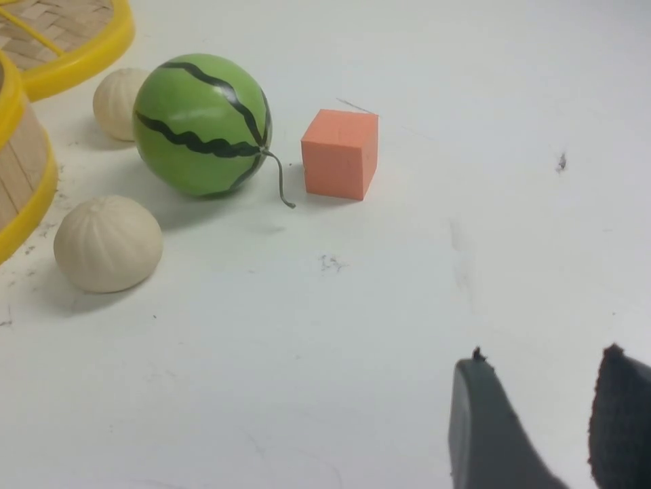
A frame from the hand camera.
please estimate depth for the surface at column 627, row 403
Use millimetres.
Close to 104 mm.
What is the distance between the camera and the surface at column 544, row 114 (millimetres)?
393 mm, roughly.
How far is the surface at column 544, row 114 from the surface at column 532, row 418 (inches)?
That's roughly 8.6 in.
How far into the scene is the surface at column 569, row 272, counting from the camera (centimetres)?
Approximately 29.6 cm.
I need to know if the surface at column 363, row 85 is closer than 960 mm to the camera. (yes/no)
Yes
